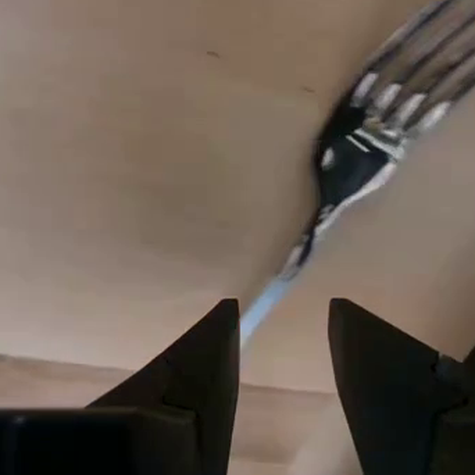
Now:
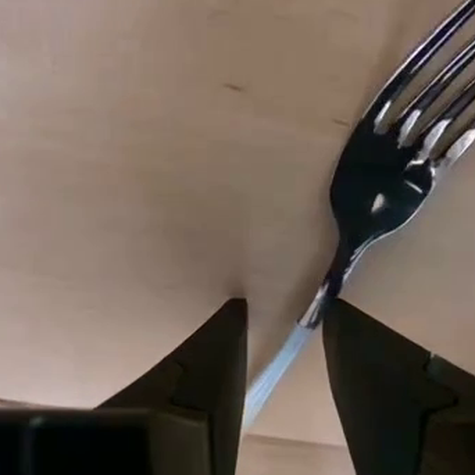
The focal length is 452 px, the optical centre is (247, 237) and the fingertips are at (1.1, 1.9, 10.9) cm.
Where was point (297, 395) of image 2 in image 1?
[272, 341]
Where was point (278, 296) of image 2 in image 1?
[258, 250]
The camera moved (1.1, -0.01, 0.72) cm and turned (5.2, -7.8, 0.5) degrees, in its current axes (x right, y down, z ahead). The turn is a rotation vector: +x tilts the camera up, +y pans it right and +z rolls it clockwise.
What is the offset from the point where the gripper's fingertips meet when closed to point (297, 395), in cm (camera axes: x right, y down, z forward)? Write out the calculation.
Same point in image 1: (272, 341)
Lens distortion: small
With the camera's turn undone = (272, 341) rotated by (-5.2, 7.8, -0.5) degrees = (337, 387)
Disparity in x = 337 - 297 = 40 px
Pixels from centre = 337 - 247 = 90 px
Depth = (focal length × move right - pixels from centre × move ahead) / disparity = (452 × 1.1 - 90 × 0.72) / 40 = (497.2 - 64.8) / 40 = 432.4 / 40 = 10.8 cm
Right of the camera = (x - centre x) × depth / focal length = (297 - 247) × 10.8 / 452 = 1.2 cm
Down from the camera = (y - centre y) × depth / focal length = (395 - 237) × 10.8 / 452 = 3.8 cm
Offset = (right, down, depth) - fingertips = (1.2, 3.8, 10.8) - (1.1, 1.9, 10.9) = (0.1, 1.9, -0.1) cm
Between the fingers? maybe
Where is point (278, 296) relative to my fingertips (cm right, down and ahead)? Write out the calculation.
Same point in image 1: (258, 250)
Lens distortion: small
With the camera's turn undone = (258, 250) rotated by (-5.2, 7.8, -0.5) degrees = (321, 291)
Disparity in x = 321 - 278 = 43 px
Pixels from centre = 321 - 247 = 74 px
Depth = (focal length × move right - pixels from centre × move ahead) / disparity = (452 × 1.1 - 74 × 0.72) / 43 = (497.2 - 53.28) / 43 = 443.92 / 43 = 10.3 cm
Right of the camera = (x - centre x) × depth / focal length = (278 - 247) × 10.3 / 452 = 0.7 cm
Down from the camera = (y - centre y) × depth / focal length = (296 - 237) × 10.3 / 452 = 1.3 cm
Offset = (right, down, depth) - fingertips = (0.7, 1.3, 10.3) - (1.1, 1.9, 10.9) = (-0.4, -0.6, -0.6) cm
Between the fingers? yes
